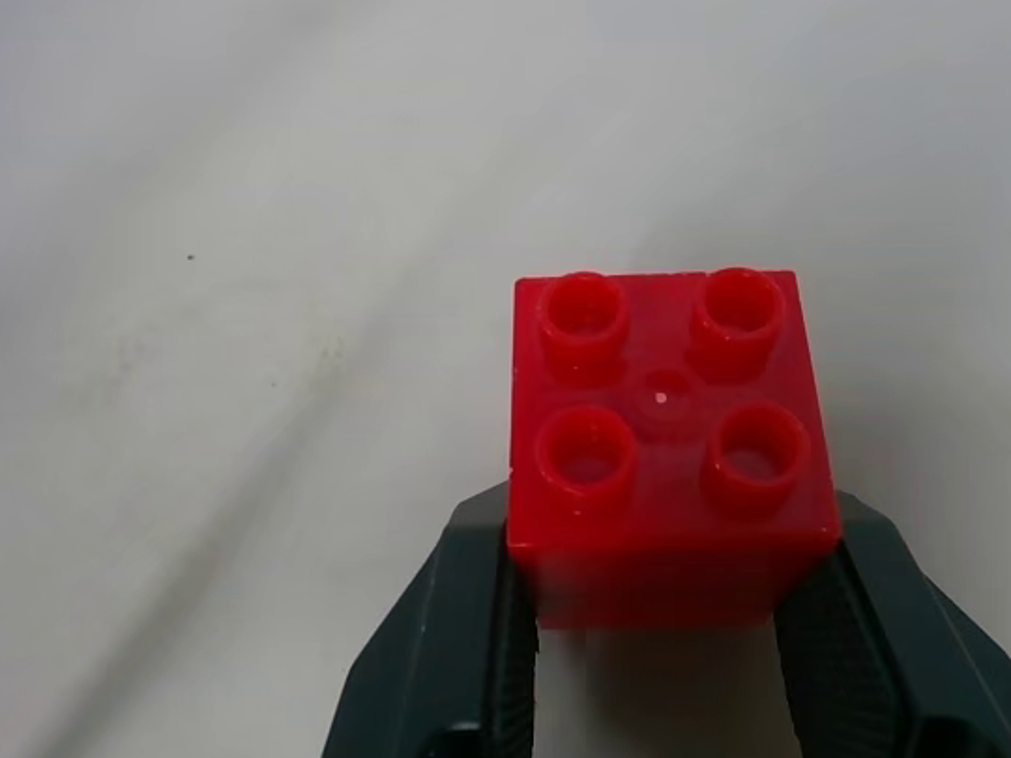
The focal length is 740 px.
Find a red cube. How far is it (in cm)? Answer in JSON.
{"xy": [671, 502], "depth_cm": 7.0}
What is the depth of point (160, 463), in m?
0.12
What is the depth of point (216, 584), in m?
0.11
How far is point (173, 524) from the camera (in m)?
0.11
